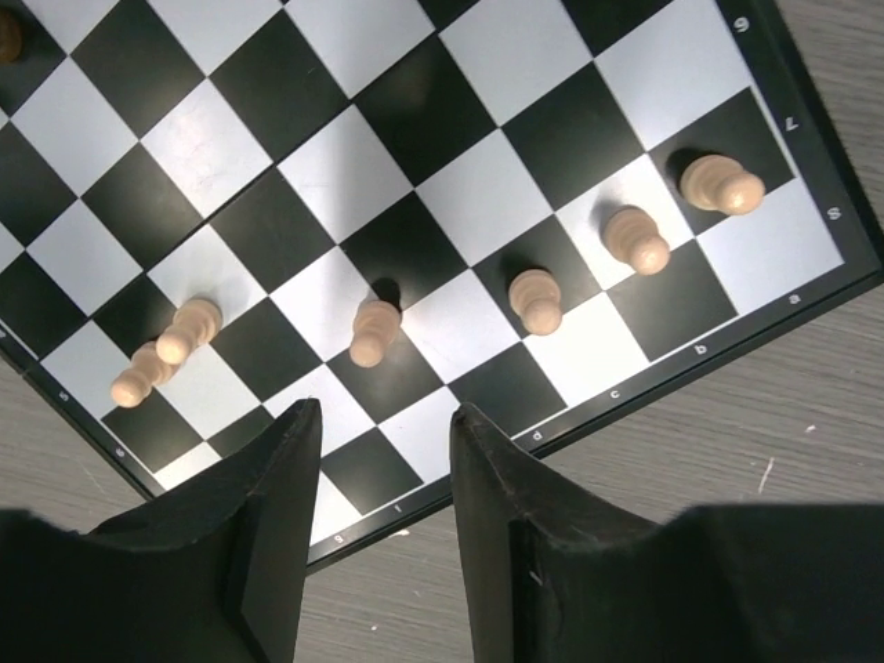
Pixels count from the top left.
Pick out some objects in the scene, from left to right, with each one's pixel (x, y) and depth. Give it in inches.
1. light wooden chess pawn: [147, 370], 8.3 in
2. light wooden chess pawn: [198, 321], 8.1 in
3. light wooden chess pawn: [376, 325], 7.6 in
4. light wooden chess pawn: [535, 296], 7.2 in
5. light wooden chess pawn: [631, 236], 6.6 in
6. light wooden chess pawn: [714, 183], 6.3 in

